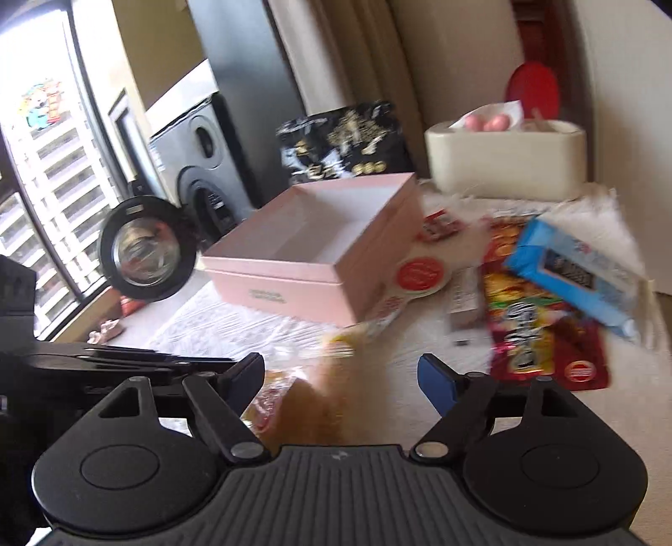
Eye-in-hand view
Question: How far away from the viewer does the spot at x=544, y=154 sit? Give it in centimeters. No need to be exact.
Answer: 32

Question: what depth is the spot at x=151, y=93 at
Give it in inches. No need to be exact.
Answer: 40

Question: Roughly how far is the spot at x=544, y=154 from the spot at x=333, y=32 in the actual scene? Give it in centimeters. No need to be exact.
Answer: 44

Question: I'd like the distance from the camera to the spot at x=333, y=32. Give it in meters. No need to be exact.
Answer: 0.45

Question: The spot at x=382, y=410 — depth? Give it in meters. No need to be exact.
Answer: 0.20

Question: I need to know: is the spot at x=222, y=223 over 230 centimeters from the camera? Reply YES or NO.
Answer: NO

